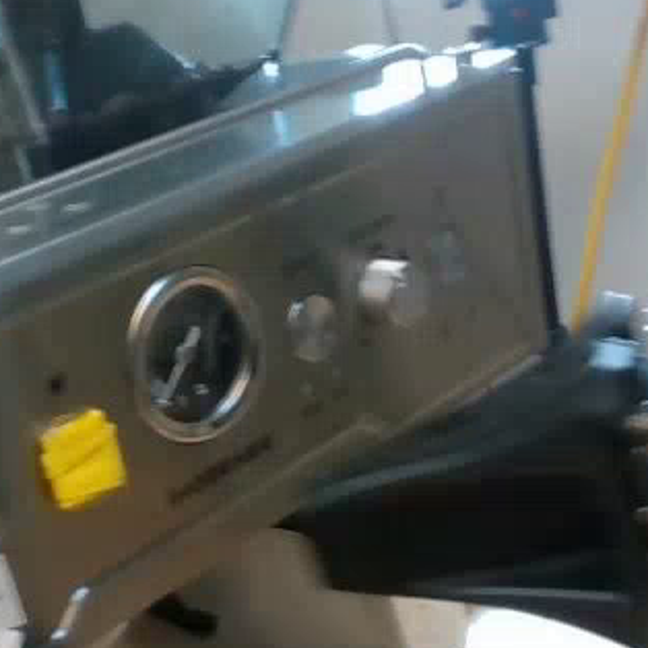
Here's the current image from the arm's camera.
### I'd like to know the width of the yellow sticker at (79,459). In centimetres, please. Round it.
About 2 cm, judging by the image.

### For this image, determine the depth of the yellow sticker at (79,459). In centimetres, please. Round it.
Estimated at 30 cm.

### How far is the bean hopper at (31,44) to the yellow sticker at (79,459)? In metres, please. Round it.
Close to 0.13 m.

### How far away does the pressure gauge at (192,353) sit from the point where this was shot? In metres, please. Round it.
It's about 0.32 m away.

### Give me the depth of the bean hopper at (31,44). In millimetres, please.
The camera is 346 mm from the bean hopper at (31,44).

